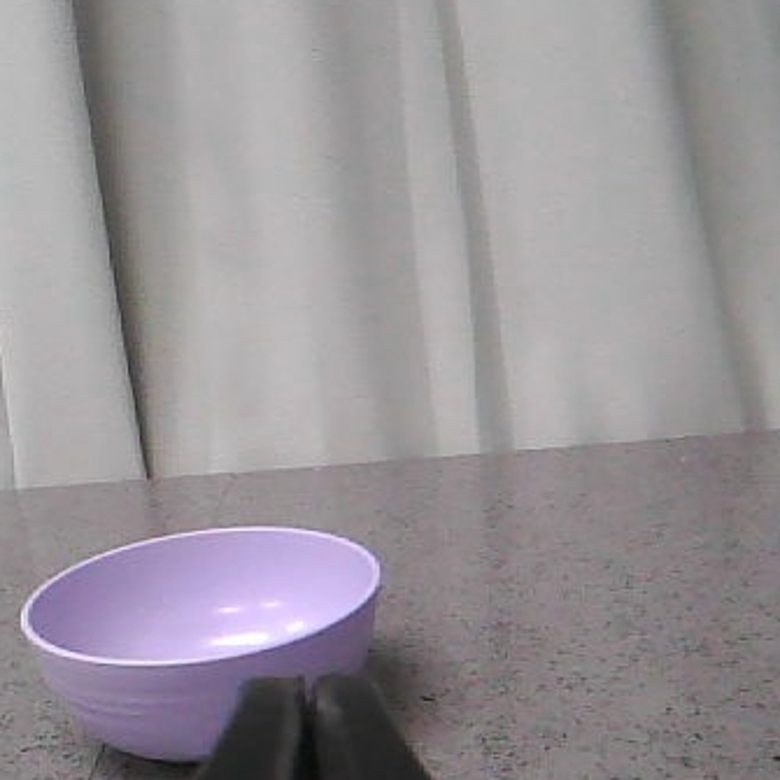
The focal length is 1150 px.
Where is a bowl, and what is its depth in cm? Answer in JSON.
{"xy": [150, 636], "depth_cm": 47.6}
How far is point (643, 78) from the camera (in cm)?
72.7
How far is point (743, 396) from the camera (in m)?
0.791
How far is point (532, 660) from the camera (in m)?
0.477
